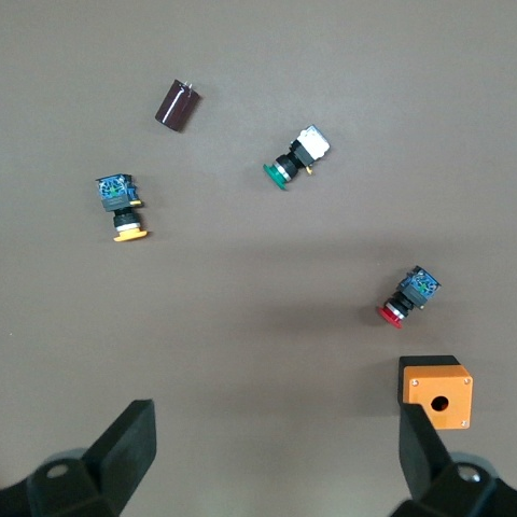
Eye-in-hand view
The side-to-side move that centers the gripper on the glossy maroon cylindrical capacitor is one hundred thirty-nine millimetres to the left.
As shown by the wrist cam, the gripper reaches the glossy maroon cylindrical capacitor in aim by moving up.
